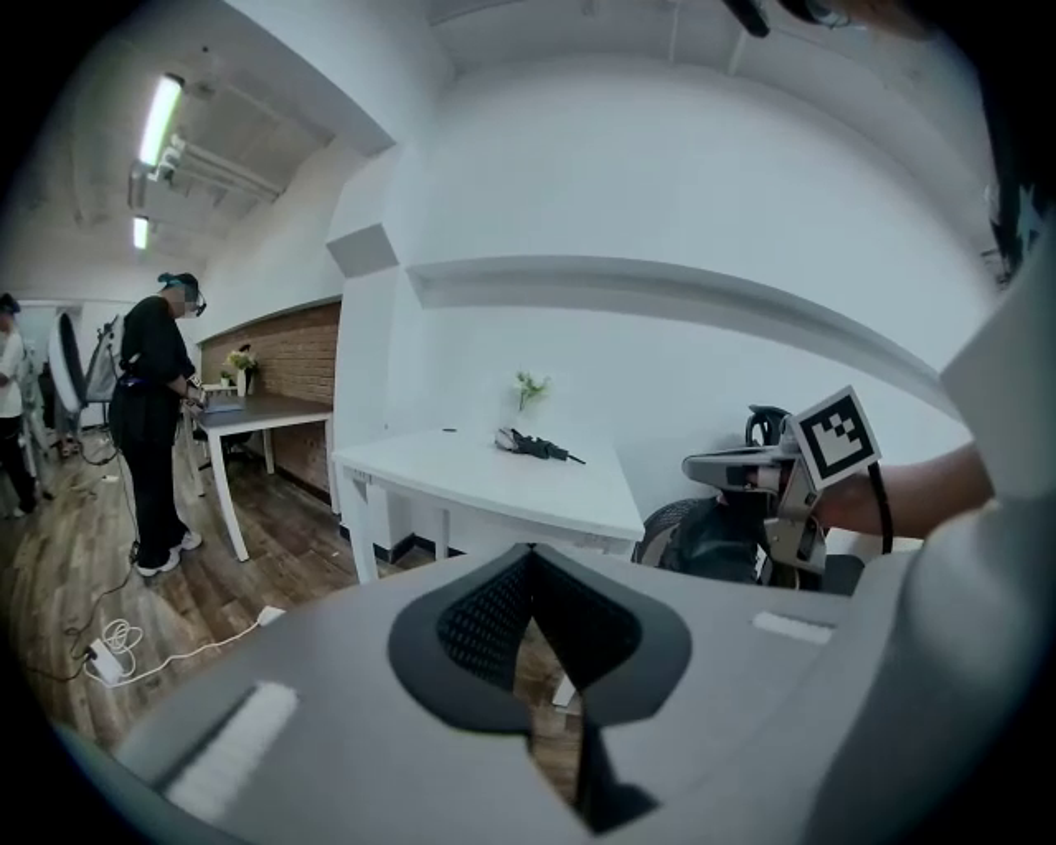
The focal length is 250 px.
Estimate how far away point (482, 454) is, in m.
0.787
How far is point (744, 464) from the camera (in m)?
0.184
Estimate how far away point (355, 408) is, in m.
1.085
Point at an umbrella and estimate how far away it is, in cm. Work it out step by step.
Position in the image: (535, 446)
Endpoints: (495, 436), (577, 456)
Span in pixels = sqrt((577 - 495)^2 + (456 - 436)^2) = 84 px
True span ≈ 28.5 cm
Depth = focal length * true span / span in pixels = 250 * 28.5 / 84 = 84.8 cm
